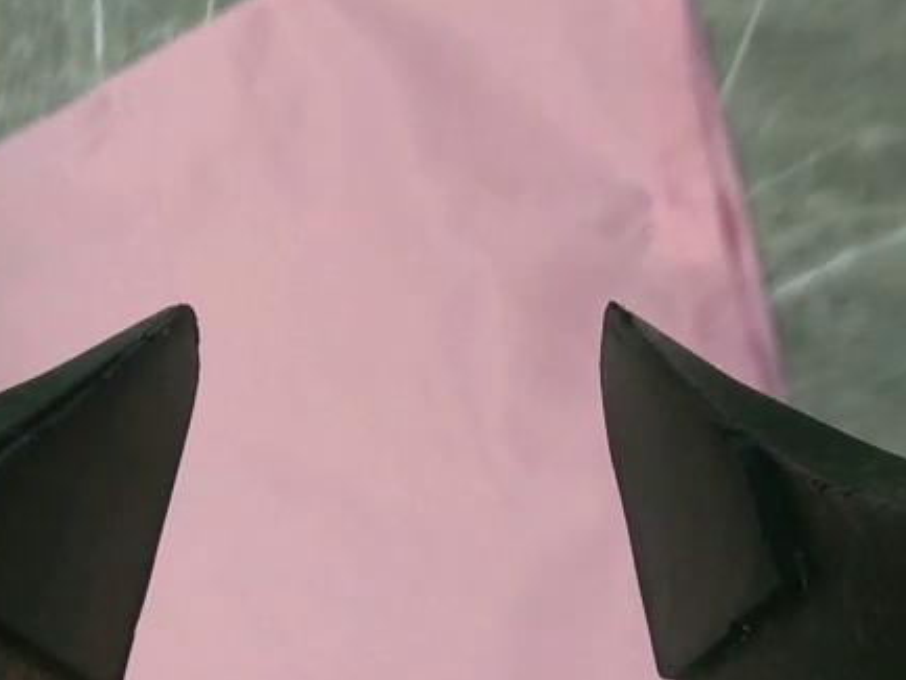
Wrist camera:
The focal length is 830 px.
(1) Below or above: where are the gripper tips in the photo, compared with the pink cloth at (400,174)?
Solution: below
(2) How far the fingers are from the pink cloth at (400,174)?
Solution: about 15.1 centimeters
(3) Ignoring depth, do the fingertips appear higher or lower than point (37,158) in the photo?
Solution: lower
